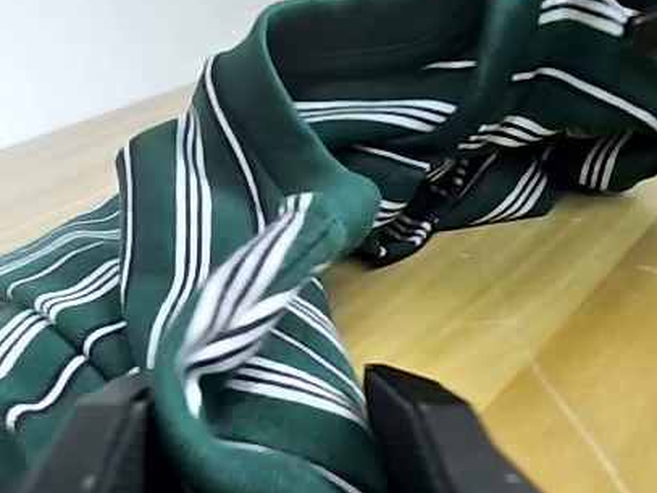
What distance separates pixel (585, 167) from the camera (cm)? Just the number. 21.2
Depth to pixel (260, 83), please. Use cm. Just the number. 14.4
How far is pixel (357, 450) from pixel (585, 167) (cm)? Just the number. 17.9
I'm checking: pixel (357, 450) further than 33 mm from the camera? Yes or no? yes
